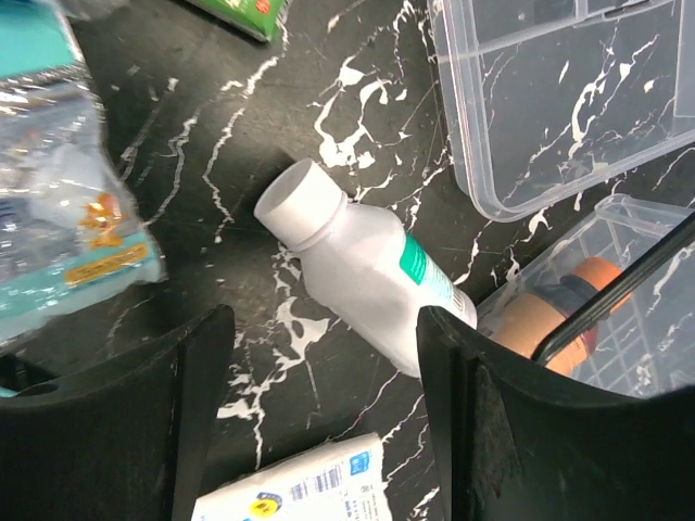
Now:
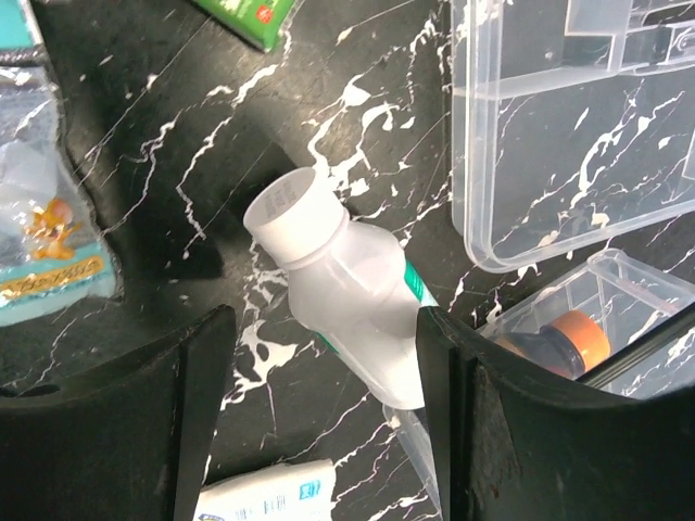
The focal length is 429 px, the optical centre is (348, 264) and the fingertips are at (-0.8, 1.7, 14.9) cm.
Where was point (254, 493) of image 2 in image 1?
[307, 469]
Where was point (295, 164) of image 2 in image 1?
[305, 145]
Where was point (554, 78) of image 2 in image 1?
[530, 36]
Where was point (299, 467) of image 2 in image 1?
[346, 442]
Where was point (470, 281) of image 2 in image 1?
[484, 240]
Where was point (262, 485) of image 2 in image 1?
[313, 463]
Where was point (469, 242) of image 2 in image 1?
[477, 201]
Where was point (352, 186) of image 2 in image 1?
[359, 159]
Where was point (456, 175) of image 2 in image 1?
[453, 139]
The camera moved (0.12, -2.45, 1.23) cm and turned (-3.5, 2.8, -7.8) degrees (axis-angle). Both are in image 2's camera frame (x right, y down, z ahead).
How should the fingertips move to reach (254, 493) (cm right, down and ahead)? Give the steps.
Same point in image 1: (307, 469)
Lens distortion: small
Corrected for the turn = (307, 469) rotated by (3.5, -2.8, 7.8) degrees = (262, 430)
Shift in y = 430 - 493 = -63 px
Pixels from centre = 430 - 264 = 166 px
Depth = (focal length * move down - pixels from centre * move ahead) / shift = (429 * (-2.45) - 166 * 1.23) / (-63) = (-1051.05 - 204.18) / (-63) = -1255.23 / (-63) = 19.9 cm
Right of the camera = (x - centre x) * depth / focal length = (254 - 348) * 19.9 / 429 = -4.4 cm
Down from the camera = (y - centre y) * depth / focal length = (493 - 264) * 19.9 / 429 = 10.6 cm
From the fingertips = (right, down, depth) - fingertips = (-4.4, 10.6, 19.9) - (-0.8, 1.7, 14.9) = (-3.6, 8.9, 5.0) cm
Between the fingers? no
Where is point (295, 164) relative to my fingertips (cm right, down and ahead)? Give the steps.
Same point in image 1: (305, 145)
Lens distortion: small
Corrected for the turn = (305, 145) rotated by (3.5, -2.8, 7.8) degrees = (302, 109)
Shift in y = 109 - 164 = -55 px
Pixels from centre = 109 - 264 = -155 px
Depth = (focal length * move down - pixels from centre * move ahead) / shift = (429 * (-2.45) - (-155) * 1.23) / (-55) = (-1051.05 - (-190.65)) / (-55) = -860.4 / (-55) = 15.6 cm
Right of the camera = (x - centre x) * depth / focal length = (295 - 348) * 15.6 / 429 = -1.9 cm
Down from the camera = (y - centre y) * depth / focal length = (164 - 264) * 15.6 / 429 = -3.6 cm
From the fingertips = (right, down, depth) - fingertips = (-1.9, -3.6, 15.6) - (-0.8, 1.7, 14.9) = (-1.1, -5.3, 0.7) cm
Between the fingers? no
